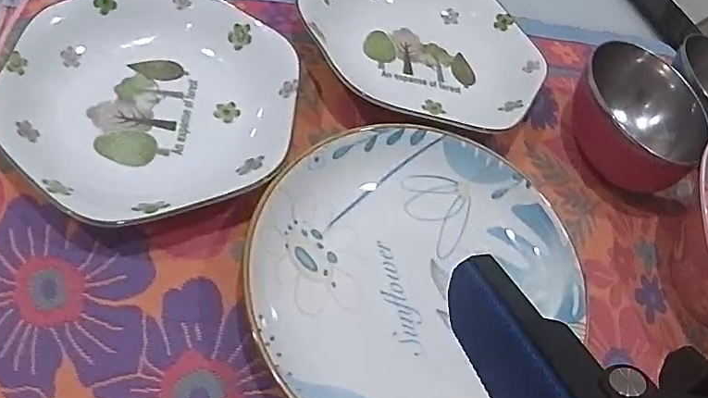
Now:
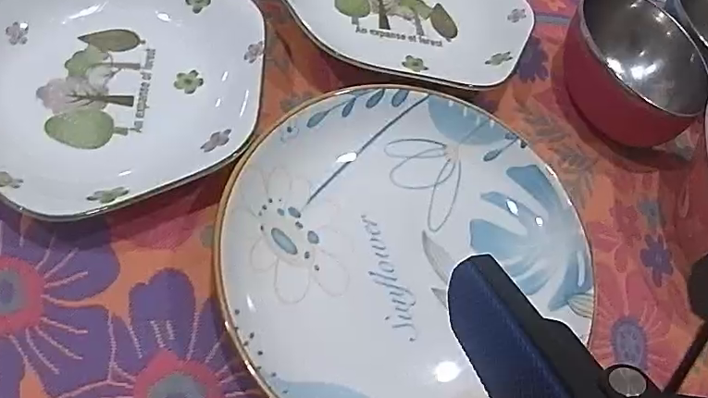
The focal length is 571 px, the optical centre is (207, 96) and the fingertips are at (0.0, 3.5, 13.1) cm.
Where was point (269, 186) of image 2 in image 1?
[295, 209]
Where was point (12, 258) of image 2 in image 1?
[57, 259]
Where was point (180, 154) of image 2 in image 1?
[216, 175]
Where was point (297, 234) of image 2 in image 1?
[318, 254]
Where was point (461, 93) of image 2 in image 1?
[474, 136]
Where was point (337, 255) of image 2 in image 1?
[353, 275]
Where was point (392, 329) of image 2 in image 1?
[399, 343]
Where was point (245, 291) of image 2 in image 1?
[269, 301]
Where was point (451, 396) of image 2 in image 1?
out of view
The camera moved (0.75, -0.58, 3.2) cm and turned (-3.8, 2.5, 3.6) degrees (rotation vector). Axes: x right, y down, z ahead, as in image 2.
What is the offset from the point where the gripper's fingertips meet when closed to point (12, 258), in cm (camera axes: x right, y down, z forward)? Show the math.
Same point in image 1: (57, 259)
Lens distortion: too large to triangulate
Estimated depth: about 26.0 cm
Right of the camera: about -9.5 cm
Down from the camera: about 7.9 cm
From the fingertips = (right, down, depth) - fingertips = (-9.5, 7.9, 26.0) - (0.0, 3.5, 13.1) = (-9.5, 4.4, 12.9) cm
Is that point where the fingertips would close? no
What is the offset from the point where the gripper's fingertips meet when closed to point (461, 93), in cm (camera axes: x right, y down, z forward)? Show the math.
Same point in image 1: (474, 136)
Lens distortion: too large to triangulate
Estimated depth: about 33.5 cm
Right of the camera: about 16.0 cm
Down from the camera: about -0.2 cm
From the fingertips = (right, down, depth) - fingertips = (16.0, -0.2, 33.5) - (0.0, 3.5, 13.1) = (16.0, -3.7, 20.4) cm
Is that point where the fingertips would close? no
